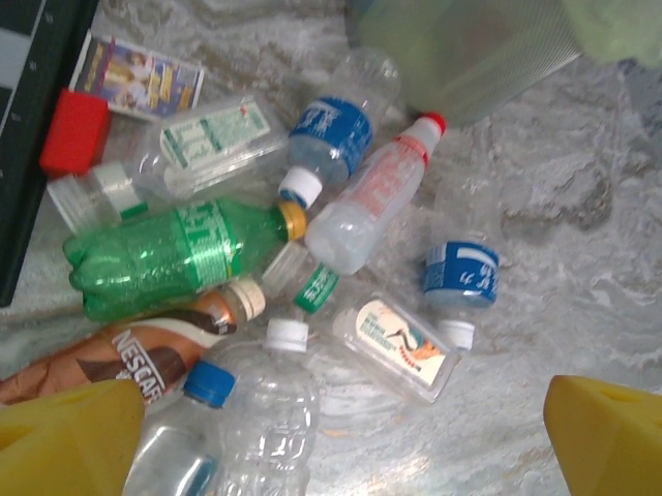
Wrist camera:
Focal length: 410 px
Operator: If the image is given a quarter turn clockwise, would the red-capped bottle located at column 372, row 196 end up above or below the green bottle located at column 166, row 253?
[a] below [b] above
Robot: [a] below
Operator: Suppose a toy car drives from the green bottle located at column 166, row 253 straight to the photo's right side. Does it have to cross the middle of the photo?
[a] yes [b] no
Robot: [a] yes
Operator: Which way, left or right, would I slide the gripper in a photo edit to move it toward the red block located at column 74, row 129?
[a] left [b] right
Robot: [a] left
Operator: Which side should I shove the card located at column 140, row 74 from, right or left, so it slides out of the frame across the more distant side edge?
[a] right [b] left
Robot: [b] left
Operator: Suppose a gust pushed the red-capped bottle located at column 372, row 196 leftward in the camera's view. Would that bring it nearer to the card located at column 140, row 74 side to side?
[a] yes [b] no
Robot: [a] yes
